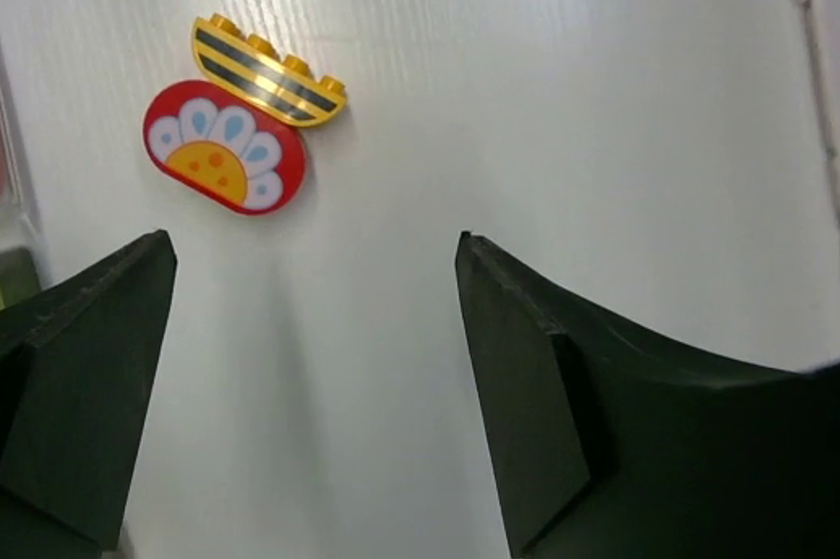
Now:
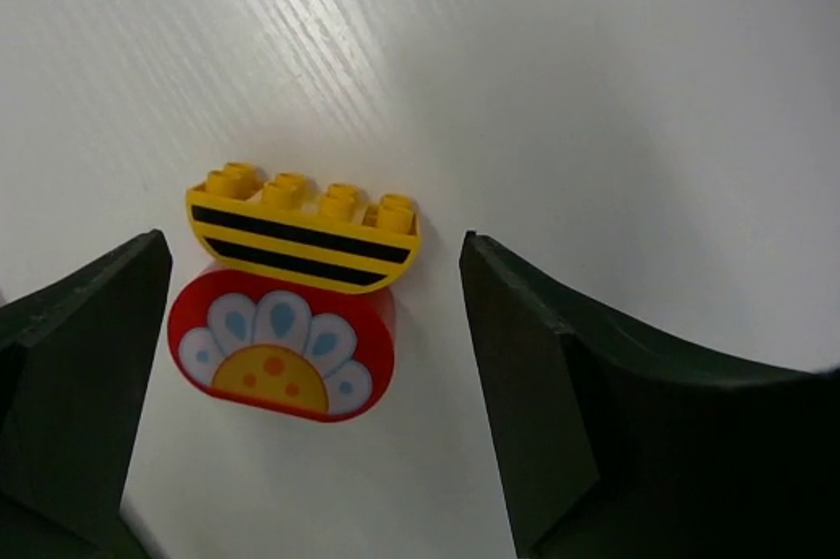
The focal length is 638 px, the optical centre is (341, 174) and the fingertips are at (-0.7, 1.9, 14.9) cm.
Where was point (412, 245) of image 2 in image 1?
[339, 102]
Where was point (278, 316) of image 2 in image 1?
[231, 125]
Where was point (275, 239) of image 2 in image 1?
[248, 70]
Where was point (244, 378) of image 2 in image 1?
[190, 163]
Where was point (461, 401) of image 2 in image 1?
[337, 227]
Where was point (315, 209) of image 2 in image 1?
[278, 63]
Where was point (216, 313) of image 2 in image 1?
[187, 110]
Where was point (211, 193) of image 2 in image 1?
[212, 25]
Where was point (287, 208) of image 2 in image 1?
[263, 52]
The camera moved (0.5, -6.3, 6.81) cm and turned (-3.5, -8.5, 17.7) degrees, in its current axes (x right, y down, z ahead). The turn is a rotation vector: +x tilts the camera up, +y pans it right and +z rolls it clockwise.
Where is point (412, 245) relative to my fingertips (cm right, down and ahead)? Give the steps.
In image 1: (339, 102)
Lens distortion: small
Corrected for the turn = (339, 102) rotated by (3.5, 8.5, -17.7) degrees = (405, 51)
Parallax in y = 51 − 245 = -194 px
Pixels from centre = 51 − 174 = -123 px
Depth = (focal length × move down − pixels from centre × move ahead) ÷ parallax = (638 × (-6.3) − (-123) × 6.81) ÷ (-194) = (-4019.4 − (-837.63)) ÷ (-194) = -3181.77 ÷ (-194) = 16.4 cm
Right of the camera = (x − centre x) × depth ÷ focal length = (412 − 341) × 16.4 ÷ 638 = 1.8 cm
Down from the camera = (y − centre y) × depth ÷ focal length = (245 − 174) × 16.4 ÷ 638 = 1.8 cm
From the fingertips = (right, down, depth) − fingertips = (1.8, 1.8, 16.4) − (-0.7, 1.9, 14.9) = (2.5, -0.1, 1.5) cm
Would the fingertips close on that exact spot? maybe
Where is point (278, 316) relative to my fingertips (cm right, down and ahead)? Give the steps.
In image 1: (231, 125)
Lens distortion: small
Corrected for the turn = (231, 125) rotated by (3.5, 8.5, -17.7) degrees = (309, 108)
Parallax in y = 108 − 316 = -208 px
Pixels from centre = 108 − 174 = -66 px
Depth = (focal length × move down − pixels from centre × move ahead) ÷ parallax = (638 × (-6.3) − (-66) × 6.81) ÷ (-208) = (-4019.4 − (-449.46)) ÷ (-208) = -3569.94 ÷ (-208) = 17.2 cm
Right of the camera = (x − centre x) × depth ÷ focal length = (278 − 341) × 17.2 ÷ 638 = -1.7 cm
Down from the camera = (y − centre y) × depth ÷ focal length = (316 − 174) × 17.2 ÷ 638 = 3.8 cm
From the fingertips = (right, down, depth) − fingertips = (-1.7, 3.8, 17.2) − (-0.7, 1.9, 14.9) = (-1.0, 1.9, 2.3) cm
Would the fingertips close on that exact spot? no
